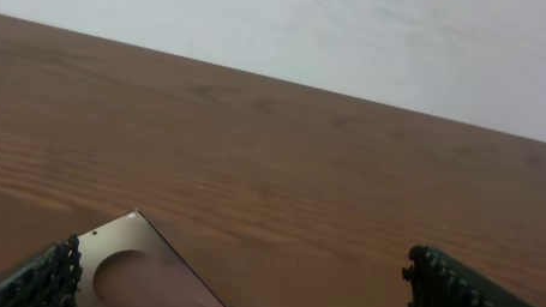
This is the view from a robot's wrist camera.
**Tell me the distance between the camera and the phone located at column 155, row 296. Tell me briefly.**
24.9 centimeters, roughly.

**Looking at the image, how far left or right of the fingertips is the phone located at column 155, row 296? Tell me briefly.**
6.3 centimeters to the left.

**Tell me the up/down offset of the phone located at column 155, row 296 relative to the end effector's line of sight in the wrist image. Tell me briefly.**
13.4 centimeters down in the tool frame.

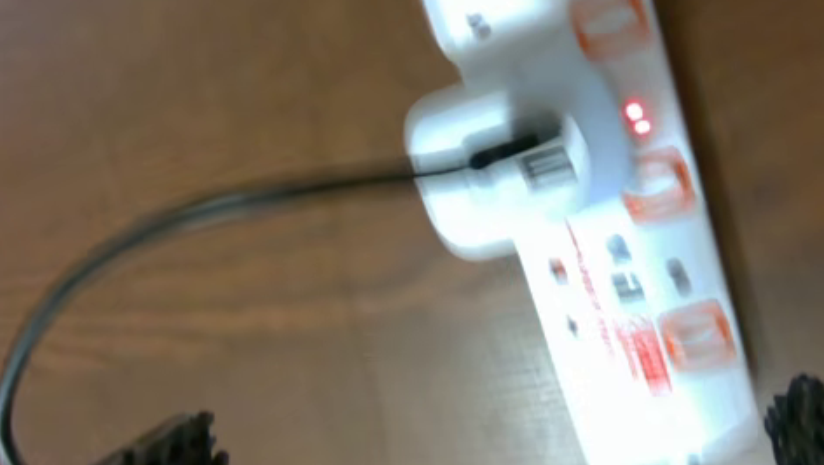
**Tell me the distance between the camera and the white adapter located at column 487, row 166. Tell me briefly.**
16.4 centimeters, roughly.

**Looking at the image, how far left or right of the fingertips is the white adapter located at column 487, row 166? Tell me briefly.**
0.4 centimeters to the right.

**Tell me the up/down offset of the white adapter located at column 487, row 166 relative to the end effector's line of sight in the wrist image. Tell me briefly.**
2.1 centimeters up in the tool frame.

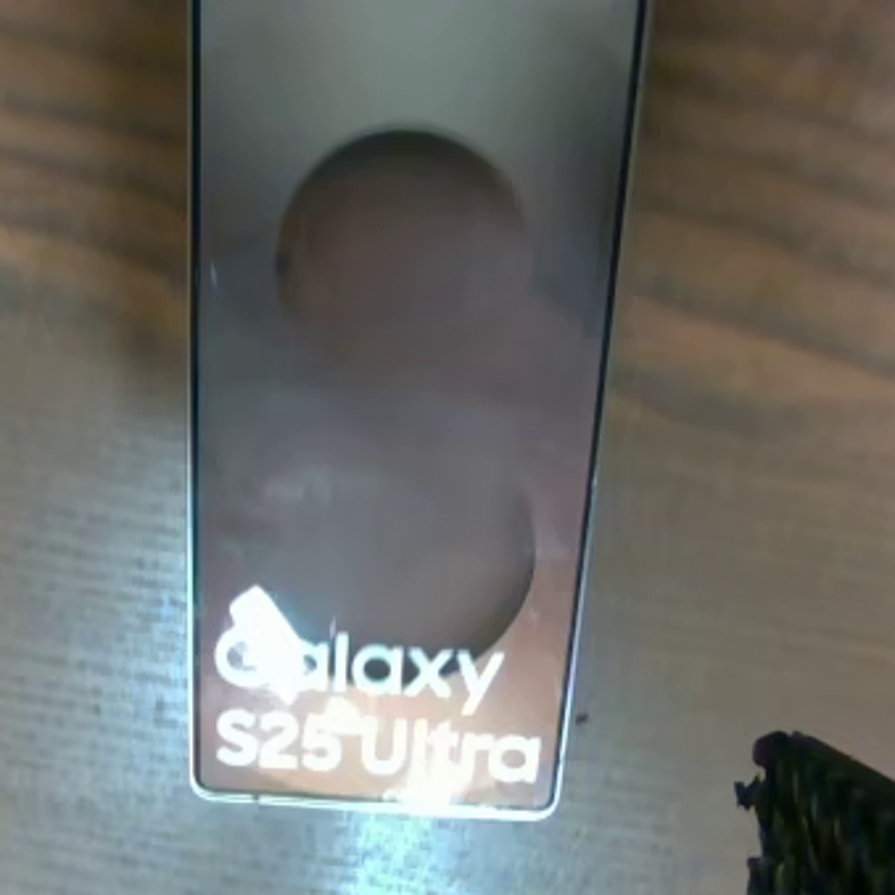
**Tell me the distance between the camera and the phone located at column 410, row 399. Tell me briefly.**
15.9 centimeters, roughly.

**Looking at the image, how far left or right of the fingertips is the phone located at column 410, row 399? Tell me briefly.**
1.2 centimeters to the right.

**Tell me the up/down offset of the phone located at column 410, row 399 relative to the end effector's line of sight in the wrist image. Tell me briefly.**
1.5 centimeters up in the tool frame.

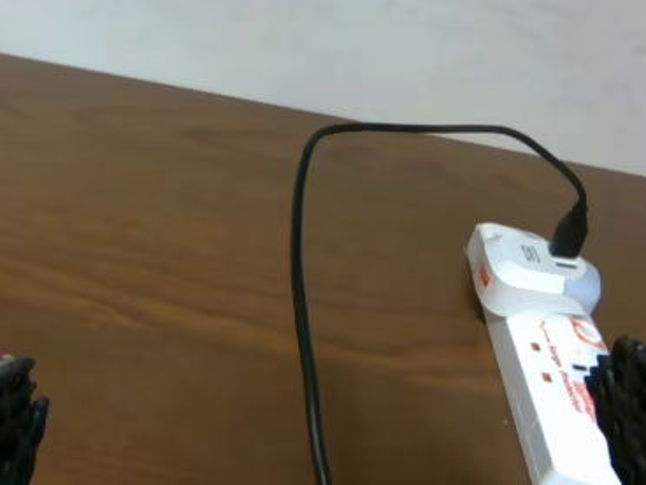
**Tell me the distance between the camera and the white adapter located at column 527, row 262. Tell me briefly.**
34.0 centimeters, roughly.

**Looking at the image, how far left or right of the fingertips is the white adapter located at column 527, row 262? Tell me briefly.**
13.4 centimeters to the right.

